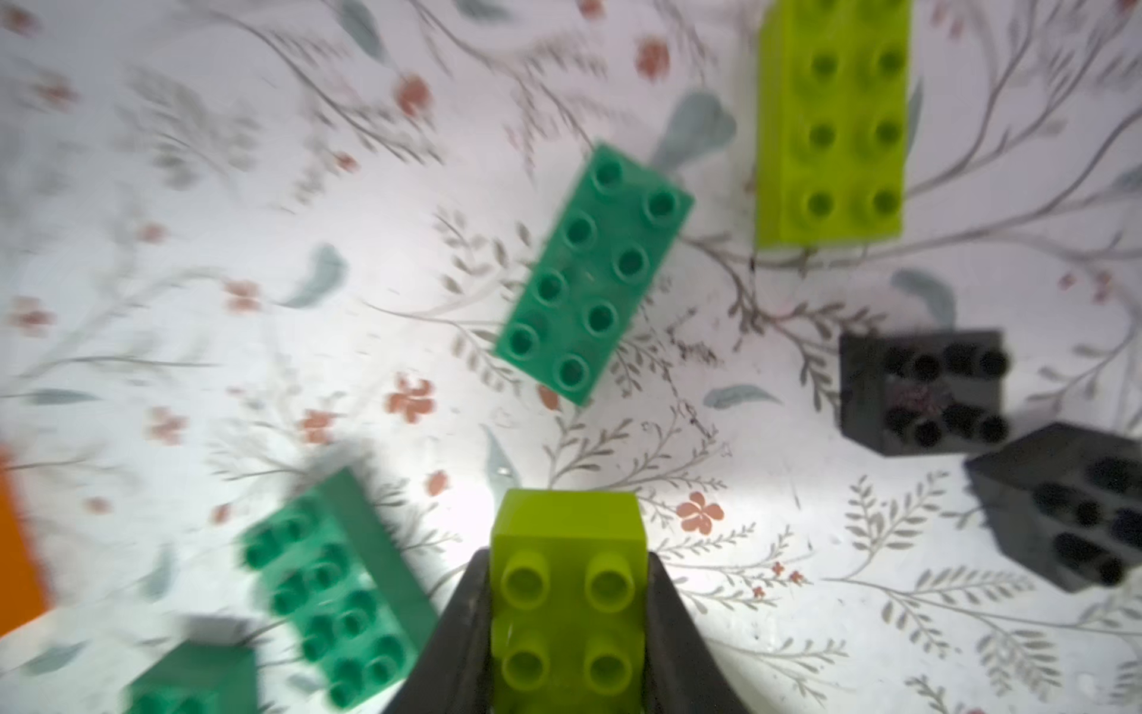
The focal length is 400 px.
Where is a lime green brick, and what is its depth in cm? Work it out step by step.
Position in the image: (568, 539)
Endpoints: (493, 601), (644, 601)
Size in pixels = 644 - 493 = 151 px
Real size ~ 3.0 cm
Distance from the camera = focal length * real size / size in pixels = 400 * 3.0 / 151 = 7.9 cm
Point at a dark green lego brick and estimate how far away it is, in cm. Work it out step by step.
Position in the image: (624, 214)
Endpoints: (545, 250), (640, 300)
Size in pixels = sqrt((640 - 545)**2 + (300 - 250)**2) = 107 px
Real size ~ 3.0 cm
Distance from the camera = focal length * real size / size in pixels = 400 * 3.0 / 107 = 11.2 cm
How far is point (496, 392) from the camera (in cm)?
13.8
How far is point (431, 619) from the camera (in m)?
0.141
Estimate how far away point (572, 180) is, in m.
0.131
